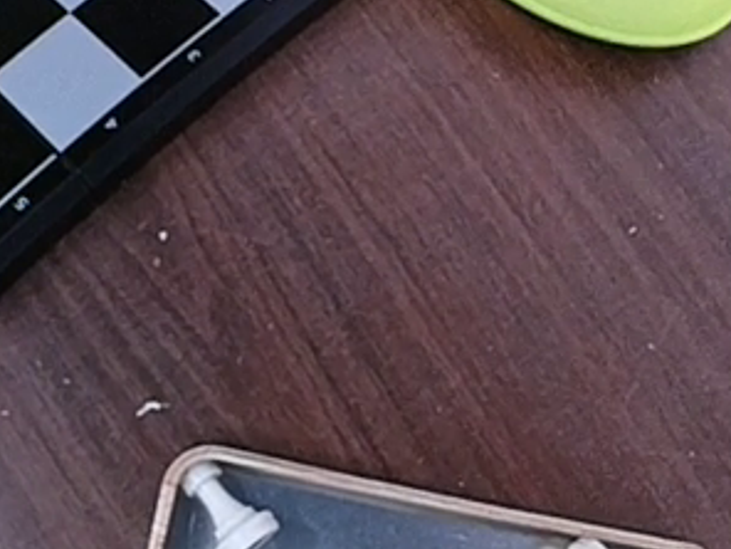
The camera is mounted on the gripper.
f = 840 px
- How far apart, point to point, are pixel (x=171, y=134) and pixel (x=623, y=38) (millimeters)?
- 149 millimeters
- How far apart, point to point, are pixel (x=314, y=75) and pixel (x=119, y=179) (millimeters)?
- 69 millimeters
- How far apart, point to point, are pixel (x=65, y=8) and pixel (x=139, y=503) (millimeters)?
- 144 millimeters
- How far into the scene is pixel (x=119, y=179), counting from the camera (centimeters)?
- 22.8 centimeters
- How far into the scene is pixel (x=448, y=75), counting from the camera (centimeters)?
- 26.6 centimeters
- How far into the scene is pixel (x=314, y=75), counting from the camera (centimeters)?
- 25.6 centimeters
